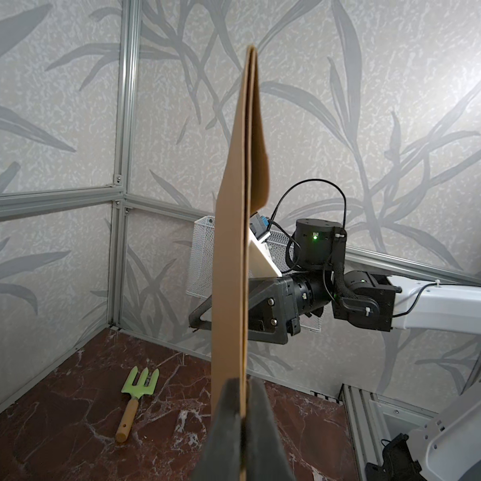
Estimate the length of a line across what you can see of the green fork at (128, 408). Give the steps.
True size ~ 16.5 cm
Opposite edges: (115, 435), (148, 369)
Size in the image = sqrt((148 - 115)**2 + (435 - 369)**2) = 74 px
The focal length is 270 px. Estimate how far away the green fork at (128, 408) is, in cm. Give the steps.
Depth = focal length * true size / size in the image = 270 * 16.5 / 74 = 60.2 cm
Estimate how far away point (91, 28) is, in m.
0.589
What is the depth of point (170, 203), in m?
0.763
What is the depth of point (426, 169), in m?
0.623
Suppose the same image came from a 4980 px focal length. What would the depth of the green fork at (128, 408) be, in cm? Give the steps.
Depth = focal length * true size / size in the image = 4980 * 16.5 / 74 = 1110.4 cm
